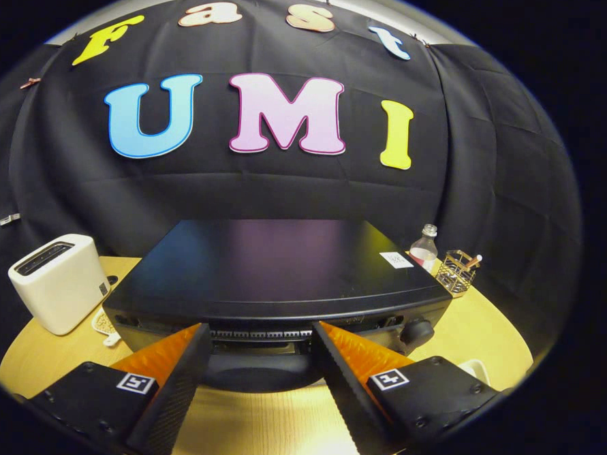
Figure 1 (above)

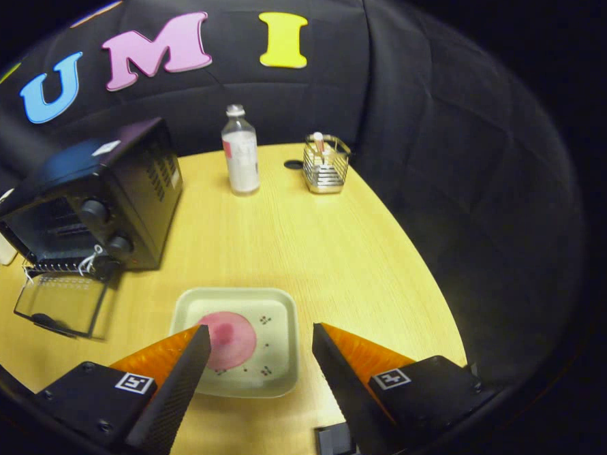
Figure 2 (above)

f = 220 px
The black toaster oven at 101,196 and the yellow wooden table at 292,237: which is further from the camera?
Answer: The yellow wooden table
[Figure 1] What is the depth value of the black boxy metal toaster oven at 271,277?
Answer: 0.188 meters
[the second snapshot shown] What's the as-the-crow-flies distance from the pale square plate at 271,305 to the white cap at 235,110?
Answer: 0.344 meters
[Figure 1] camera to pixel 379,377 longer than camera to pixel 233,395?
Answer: No
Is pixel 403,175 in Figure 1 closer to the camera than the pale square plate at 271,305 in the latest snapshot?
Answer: No
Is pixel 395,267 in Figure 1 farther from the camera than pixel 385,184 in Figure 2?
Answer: No
